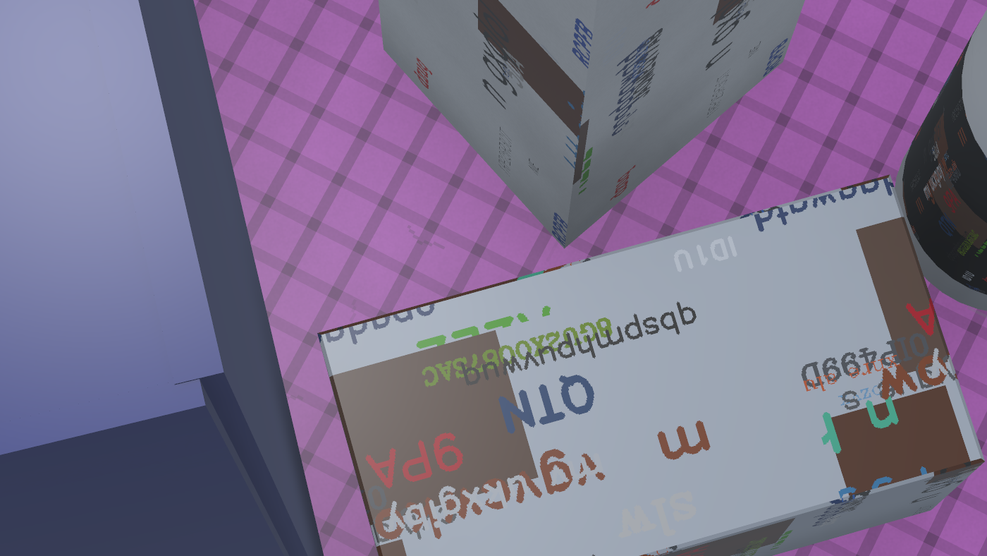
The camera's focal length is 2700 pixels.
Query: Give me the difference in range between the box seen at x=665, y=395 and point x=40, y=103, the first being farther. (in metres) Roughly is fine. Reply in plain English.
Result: Roughly 0.23 metres farther from the camera.
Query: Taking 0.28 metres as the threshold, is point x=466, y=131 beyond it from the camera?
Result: Yep
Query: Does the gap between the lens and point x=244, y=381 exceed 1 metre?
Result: Nope
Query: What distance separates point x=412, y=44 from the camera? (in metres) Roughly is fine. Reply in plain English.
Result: It's roughly 0.64 metres from the lens.
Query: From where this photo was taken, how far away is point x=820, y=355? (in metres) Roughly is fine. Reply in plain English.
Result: Looks like 0.58 metres.
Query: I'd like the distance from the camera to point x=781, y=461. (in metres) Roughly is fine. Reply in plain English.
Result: Maybe 0.58 metres.
